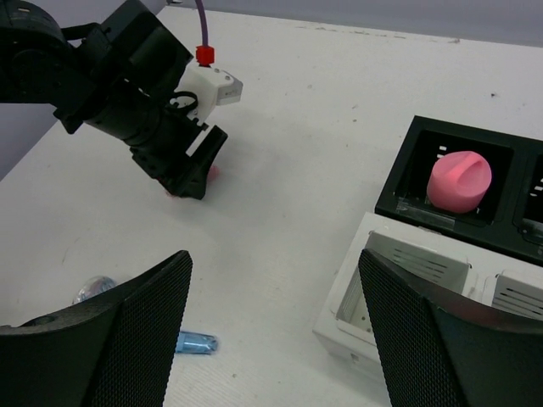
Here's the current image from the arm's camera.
**Question:** whether the spot at (x=453, y=57) is farther from the viewer than the black organiser at (x=394, y=182)
True or false?
**Answer:** True

**Question:** Given 30 cm, is the spot at (x=190, y=331) nearer the camera than that? True or false?
**Answer:** False

**Question:** Checking: how far is the spot at (x=373, y=291) from my camera right now? A rough figure will do.
**Answer:** 13 cm

**Question:** Tell me how far into the scene the spot at (x=373, y=378) sits, measured from the camera. A rough figure will do.
**Answer:** 33 cm

**Question:** Is the spot at (x=152, y=258) nearer than 28 cm to the camera or not? True or false?
**Answer:** False

**Question:** Guess how far the spot at (x=6, y=242) is from the lens. A rough figure will do.
**Answer:** 53 cm

**Question:** So how far away from us is the spot at (x=81, y=52) in this picture? A rough figure will do.
**Answer:** 28 cm

